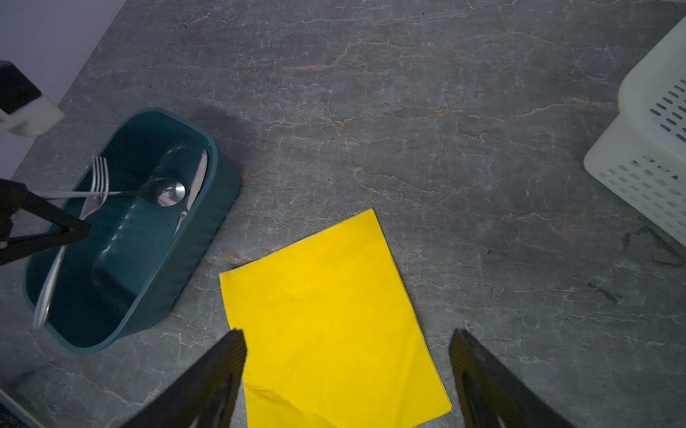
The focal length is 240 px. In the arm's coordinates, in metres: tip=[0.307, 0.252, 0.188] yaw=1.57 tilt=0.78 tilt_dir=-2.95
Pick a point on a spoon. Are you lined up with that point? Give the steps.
Spoon: pixel (163, 192)
Where the gripper would land if it went straight down: (373, 306)
Error right in the image ≈ -0.295 m
Error up in the image ≈ 0.139 m
Image right, in the arm's axes = (cos(yaw), sin(yaw)) = (cos(1.57), sin(1.57)) = (0.001, 1.000)
Image up, in the arm's axes = (-sin(yaw), cos(yaw)) = (-1.000, 0.001)
Move = error right × image right + error up × image up = -0.295 × (0.001, 1.000) + 0.139 × (-1.000, 0.001) = (-0.139, -0.295) m
Target = tip + move = (0.307, 0.252) + (-0.139, -0.295) = (0.168, -0.043) m
Distance to move = √((-0.139)² + (-0.295)²) = 0.326 m
Lined up (within 0.02 m)? 0.326 ≥ 0.02, so no
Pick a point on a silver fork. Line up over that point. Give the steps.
Silver fork: pixel (94, 202)
Where the gripper would land if it went straight down: (373, 306)
Error right in the image ≈ -0.305 m
Error up in the image ≈ 0.104 m
Image right, in the arm's axes = (cos(yaw), sin(yaw)) = (cos(1.57), sin(1.57)) = (0.001, 1.000)
Image up, in the arm's axes = (-sin(yaw), cos(yaw)) = (-1.000, 0.001)
Move = error right × image right + error up × image up = -0.305 × (0.001, 1.000) + 0.104 × (-1.000, 0.001) = (-0.104, -0.305) m
Target = tip + move = (0.307, 0.252) + (-0.104, -0.305) = (0.203, -0.053) m
Distance to move = √((-0.104)² + (-0.305)²) = 0.322 m
Already lined up (within 0.02 m)? 0.322 ≥ 0.02, so no
